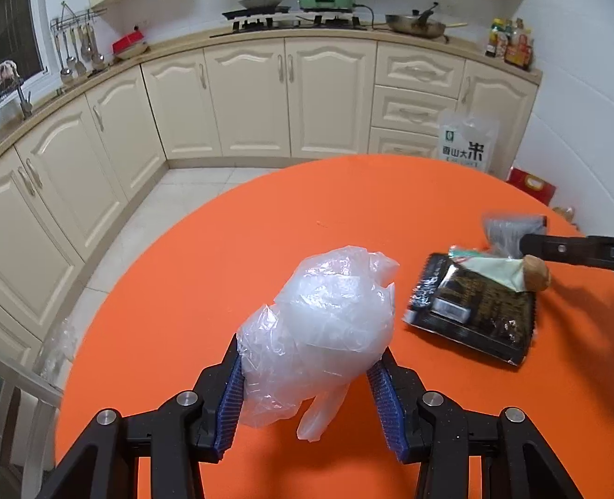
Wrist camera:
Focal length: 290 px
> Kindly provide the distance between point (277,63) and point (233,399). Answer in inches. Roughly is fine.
About 56 inches.
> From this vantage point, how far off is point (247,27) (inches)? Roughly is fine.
About 47 inches.
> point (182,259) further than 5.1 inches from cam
Yes.
